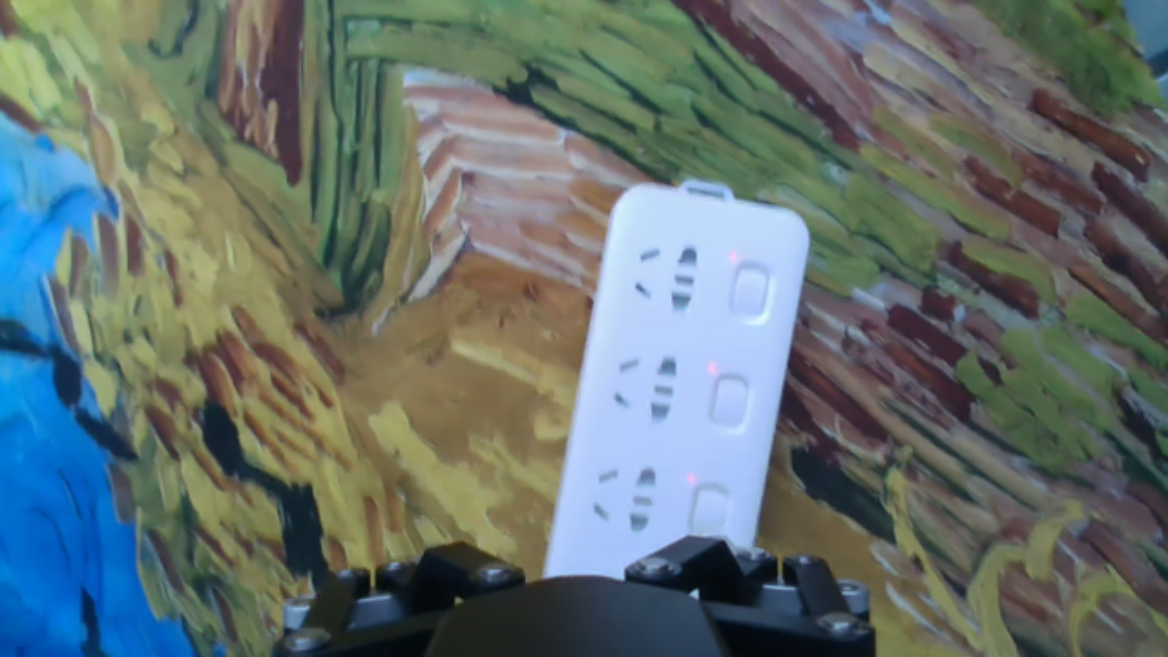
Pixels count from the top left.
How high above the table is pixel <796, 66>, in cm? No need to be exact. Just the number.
0
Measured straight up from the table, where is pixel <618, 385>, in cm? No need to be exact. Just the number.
3
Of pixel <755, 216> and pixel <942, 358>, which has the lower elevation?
pixel <942, 358>
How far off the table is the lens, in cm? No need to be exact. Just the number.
33
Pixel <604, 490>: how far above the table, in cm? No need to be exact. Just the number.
3
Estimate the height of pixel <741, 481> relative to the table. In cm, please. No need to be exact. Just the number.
3
